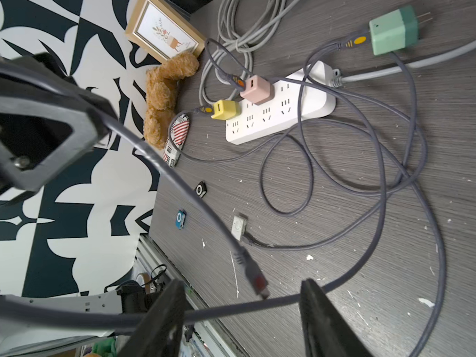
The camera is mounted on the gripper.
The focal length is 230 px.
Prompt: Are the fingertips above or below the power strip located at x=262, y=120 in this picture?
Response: In the picture, the fingertips are below the power strip located at x=262, y=120.

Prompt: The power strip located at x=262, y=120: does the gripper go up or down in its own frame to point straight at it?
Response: Move down.

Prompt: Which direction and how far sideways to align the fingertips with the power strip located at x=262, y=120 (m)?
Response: My estimate is 0.025 m to the right.

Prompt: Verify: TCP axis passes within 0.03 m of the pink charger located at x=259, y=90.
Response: yes

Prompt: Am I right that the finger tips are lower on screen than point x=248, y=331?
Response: No.

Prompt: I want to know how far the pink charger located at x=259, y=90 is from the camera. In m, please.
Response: I'd say 0.379 m.

